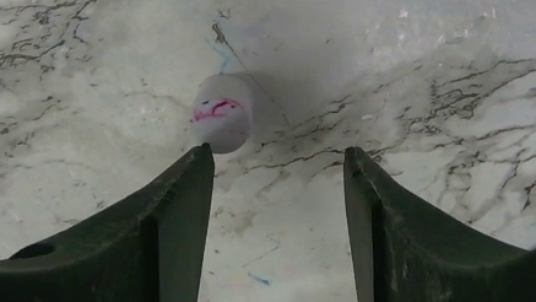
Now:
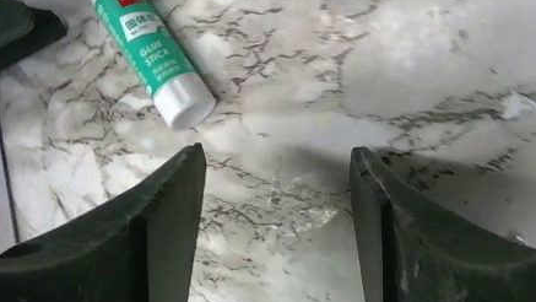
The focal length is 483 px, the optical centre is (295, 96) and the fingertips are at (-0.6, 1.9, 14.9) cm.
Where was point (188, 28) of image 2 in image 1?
out of view
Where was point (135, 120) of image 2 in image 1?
out of view
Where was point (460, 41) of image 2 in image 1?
out of view
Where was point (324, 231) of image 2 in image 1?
[109, 22]
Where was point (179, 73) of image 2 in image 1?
out of view
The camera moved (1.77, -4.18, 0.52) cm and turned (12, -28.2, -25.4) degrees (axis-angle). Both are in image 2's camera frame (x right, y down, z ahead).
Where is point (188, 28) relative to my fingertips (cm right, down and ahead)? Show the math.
In image 1: out of view, so can't triangulate
Estimated depth ≈ 18.8 cm
Right of the camera = (x − centre x) × depth ÷ focal length = (188 − 295) × 18.8 ÷ 483 = -4.2 cm
Down from the camera = (y − centre y) × depth ÷ focal length = (28 − 96) × 18.8 ÷ 483 = -2.6 cm
Offset = (right, down, depth) − fingertips = (-4.2, -2.6, 18.8) − (-0.6, 1.9, 14.9) = (-3.6, -4.5, 3.9) cm
Would the fingertips close on that exact spot? no
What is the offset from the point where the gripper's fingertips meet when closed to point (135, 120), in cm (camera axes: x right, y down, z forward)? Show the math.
In image 1: out of view, so can't triangulate
Estimated depth ≈ 20.7 cm
Right of the camera = (x − centre x) × depth ÷ focal length = (135 − 295) × 20.7 ÷ 483 = -6.9 cm
Down from the camera = (y − centre y) × depth ÷ focal length = (120 − 96) × 20.7 ÷ 483 = 1.0 cm
Offset = (right, down, depth) − fingertips = (-6.9, 1.0, 20.7) − (-0.6, 1.9, 14.9) = (-6.3, -0.9, 5.8) cm
Would the fingertips close on that exact spot? no
